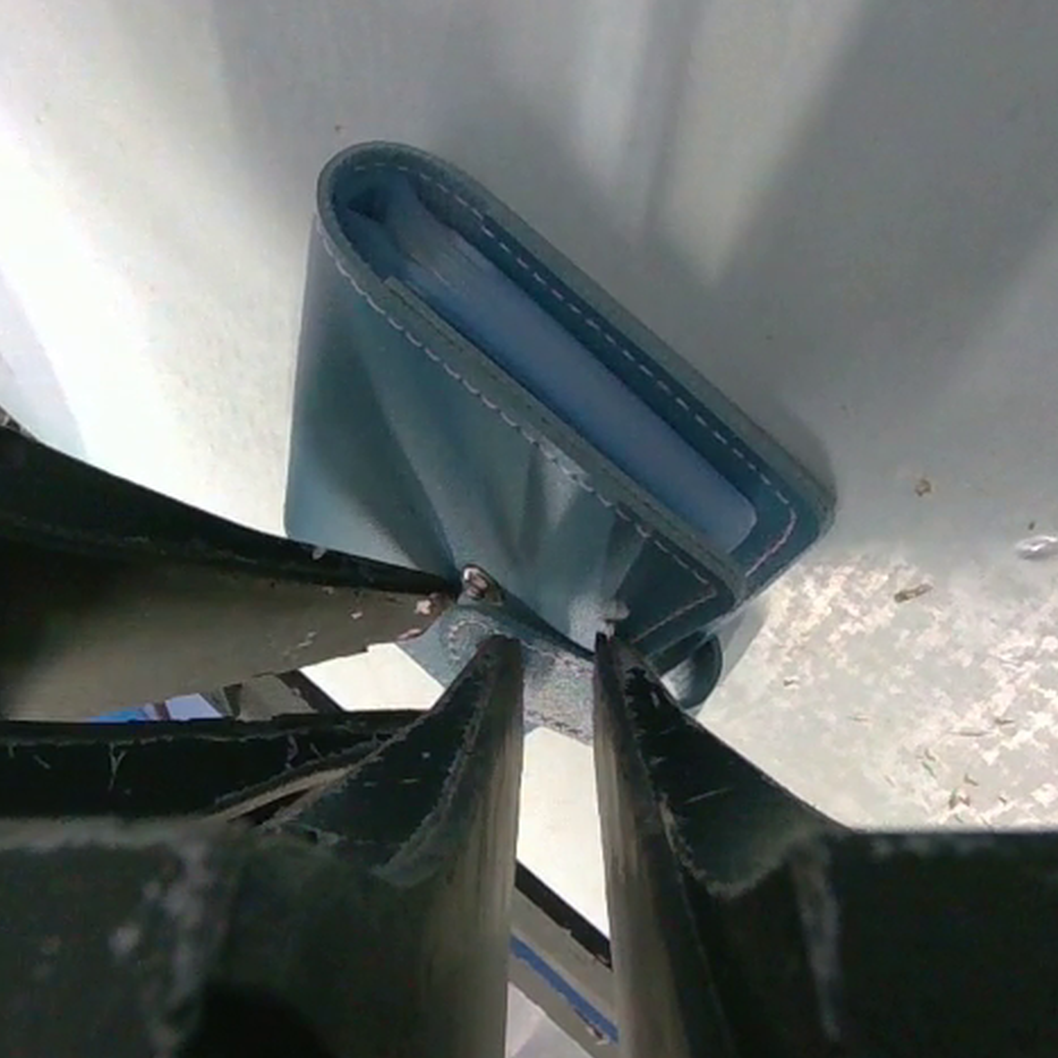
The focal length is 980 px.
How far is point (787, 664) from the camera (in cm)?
14.7
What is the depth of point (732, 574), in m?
0.12
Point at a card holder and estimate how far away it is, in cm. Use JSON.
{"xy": [522, 449], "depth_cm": 12.7}
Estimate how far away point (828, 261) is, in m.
0.10
